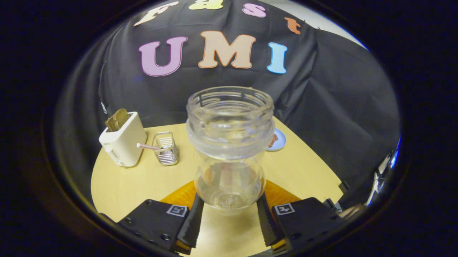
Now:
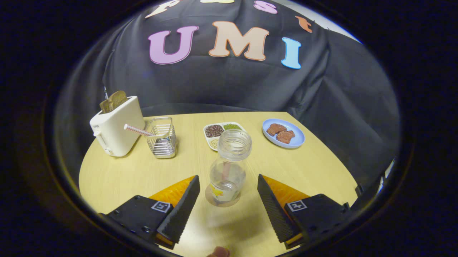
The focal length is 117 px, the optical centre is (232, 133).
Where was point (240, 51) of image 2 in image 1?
[228, 61]
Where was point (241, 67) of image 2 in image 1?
[229, 76]
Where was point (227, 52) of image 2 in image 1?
[215, 63]
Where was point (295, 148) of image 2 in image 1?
[277, 150]
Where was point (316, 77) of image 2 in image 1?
[301, 79]
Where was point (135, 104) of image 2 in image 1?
[137, 120]
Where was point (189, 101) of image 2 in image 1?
[183, 110]
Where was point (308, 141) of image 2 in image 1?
[290, 143]
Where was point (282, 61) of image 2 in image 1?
[268, 67]
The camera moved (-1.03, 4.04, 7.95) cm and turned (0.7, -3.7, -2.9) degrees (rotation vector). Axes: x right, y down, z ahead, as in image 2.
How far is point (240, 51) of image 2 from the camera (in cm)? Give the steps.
Same point in image 1: (228, 61)
Lens distortion: too large to triangulate
Depth by eye ~ 51.1 cm
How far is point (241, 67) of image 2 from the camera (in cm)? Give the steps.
Same point in image 1: (229, 76)
Lens distortion: too large to triangulate
Depth by eye ~ 58.1 cm
